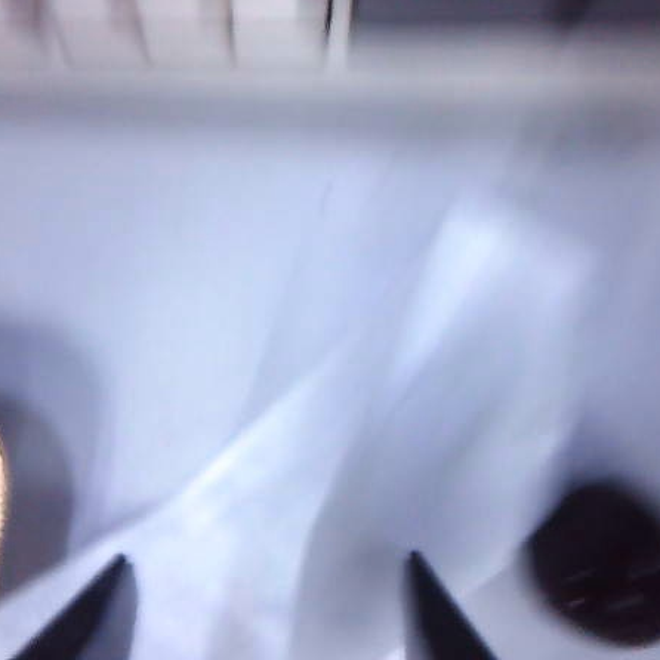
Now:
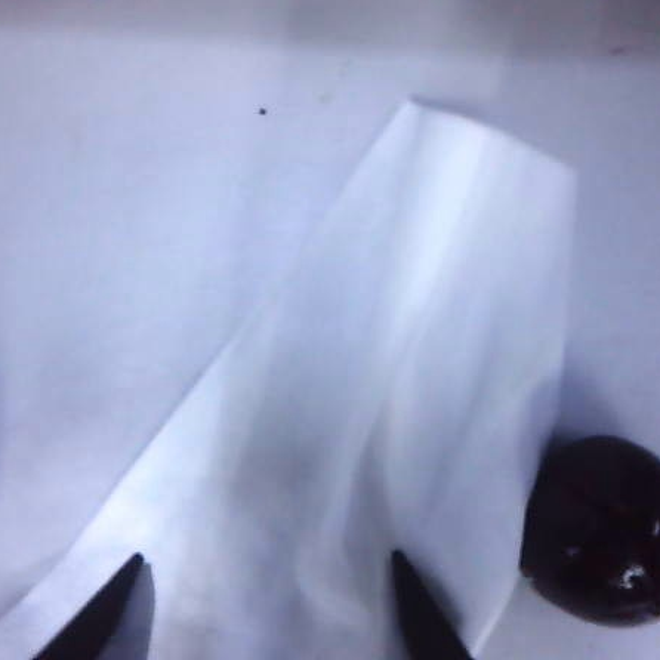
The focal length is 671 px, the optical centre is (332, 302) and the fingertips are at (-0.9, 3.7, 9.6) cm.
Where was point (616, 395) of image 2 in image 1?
[627, 445]
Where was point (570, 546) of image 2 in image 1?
[572, 575]
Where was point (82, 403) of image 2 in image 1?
[172, 427]
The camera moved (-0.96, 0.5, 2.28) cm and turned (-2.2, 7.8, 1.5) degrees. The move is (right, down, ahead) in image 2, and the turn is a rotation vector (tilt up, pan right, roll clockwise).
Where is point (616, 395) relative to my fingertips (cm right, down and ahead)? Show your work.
Match in image 1: (627, 445)
Lens distortion: small
Corrected for the turn = (627, 445) rotated by (2.2, -7.8, -1.5) degrees = (525, 406)
Shift in x = 525 − 616 = -91 px
Pixels from centre = 525 − 332 = 193 px
Depth = (focal length × move right − pixels from centre × move ahead) / shift = (671 × (-0.96) − 193 × 2.28) / (-91) = (-644.16 − 440.04) / (-91) = -1084.2 / (-91) = 11.9 cm
Right of the camera = (x − centre x) × depth / focal length = (616 − 332) × 11.9 / 671 = 5.0 cm
Down from the camera = (y − centre y) × depth / focal length = (395 − 302) × 11.9 / 671 = 1.6 cm
From the fingertips = (right, down, depth) − fingertips = (5.0, 1.6, 11.9) − (-0.9, 3.7, 9.6) = (5.9, -2.1, 2.3) cm
Would the fingertips close on that exact spot? no
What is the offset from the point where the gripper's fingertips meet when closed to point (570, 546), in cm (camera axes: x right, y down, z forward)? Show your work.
Match in image 1: (572, 575)
Lens distortion: small
Corrected for the turn = (572, 575) rotated by (2.2, -7.8, -1.5) degrees = (477, 531)
Shift in x = 477 − 570 = -93 px
Pixels from centre = 477 − 332 = 145 px
Depth = (focal length × move right − pixels from centre × move ahead) / shift = (671 × (-0.96) − 145 × 2.28) / (-93) = (-644.16 − 330.6) / (-93) = -974.76 / (-93) = 10.5 cm
Right of the camera = (x − centre x) × depth / focal length = (570 − 332) × 10.5 / 671 = 3.7 cm
Down from the camera = (y − centre y) × depth / focal length = (546 − 302) × 10.5 / 671 = 3.8 cm
From the fingertips = (right, down, depth) − fingertips = (3.7, 3.8, 10.5) − (-0.9, 3.7, 9.6) = (4.6, 0.1, 0.9) cm
Would the fingertips close on that exact spot? maybe
